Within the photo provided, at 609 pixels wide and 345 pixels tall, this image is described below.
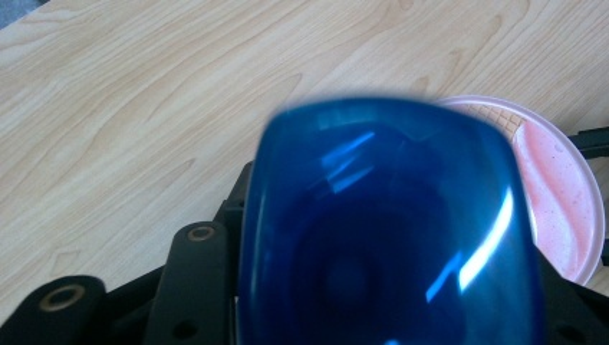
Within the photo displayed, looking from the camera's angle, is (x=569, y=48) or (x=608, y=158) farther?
(x=569, y=48)

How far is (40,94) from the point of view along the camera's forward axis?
0.757ft

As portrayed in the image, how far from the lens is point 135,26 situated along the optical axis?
0.804ft

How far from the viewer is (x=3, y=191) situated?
0.21 meters

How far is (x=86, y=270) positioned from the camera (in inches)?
7.70

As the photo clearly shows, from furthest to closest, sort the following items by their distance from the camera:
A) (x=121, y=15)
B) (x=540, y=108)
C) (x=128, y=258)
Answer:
(x=121, y=15) → (x=540, y=108) → (x=128, y=258)

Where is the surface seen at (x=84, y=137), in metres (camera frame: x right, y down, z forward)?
(-0.157, -0.025, 0.220)

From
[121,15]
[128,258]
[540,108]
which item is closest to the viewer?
[128,258]

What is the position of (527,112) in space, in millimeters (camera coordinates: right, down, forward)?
(102, -27, 141)

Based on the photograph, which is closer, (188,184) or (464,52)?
(188,184)

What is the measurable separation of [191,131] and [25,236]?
0.13m

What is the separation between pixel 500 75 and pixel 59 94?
1.073ft

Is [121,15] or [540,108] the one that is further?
[121,15]

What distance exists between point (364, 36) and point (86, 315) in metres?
0.24

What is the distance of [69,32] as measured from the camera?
0.24 metres

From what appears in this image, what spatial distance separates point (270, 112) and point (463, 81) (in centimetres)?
14.2

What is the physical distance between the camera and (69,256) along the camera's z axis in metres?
0.20

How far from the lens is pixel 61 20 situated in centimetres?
24.8

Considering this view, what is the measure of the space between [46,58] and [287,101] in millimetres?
191

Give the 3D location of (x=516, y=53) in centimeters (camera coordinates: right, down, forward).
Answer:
(15.9, -8.9, 23.2)

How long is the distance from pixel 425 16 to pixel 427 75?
0.05 m

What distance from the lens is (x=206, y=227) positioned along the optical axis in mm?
77

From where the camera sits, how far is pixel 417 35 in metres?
0.24

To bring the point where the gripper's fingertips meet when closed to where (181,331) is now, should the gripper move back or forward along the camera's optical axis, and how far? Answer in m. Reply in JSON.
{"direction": "back", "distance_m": 0.064}

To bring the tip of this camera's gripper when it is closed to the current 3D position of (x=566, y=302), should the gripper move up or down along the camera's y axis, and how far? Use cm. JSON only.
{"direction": "down", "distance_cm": 1.7}

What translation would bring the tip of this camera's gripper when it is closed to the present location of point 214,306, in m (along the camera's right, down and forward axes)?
(-0.025, 0.016, -0.060)

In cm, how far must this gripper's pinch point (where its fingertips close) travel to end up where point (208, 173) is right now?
12.3
